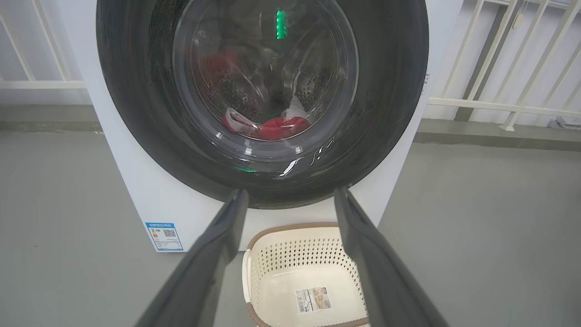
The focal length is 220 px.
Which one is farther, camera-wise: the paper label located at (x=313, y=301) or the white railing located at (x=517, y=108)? the white railing
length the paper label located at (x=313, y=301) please 7.8 cm
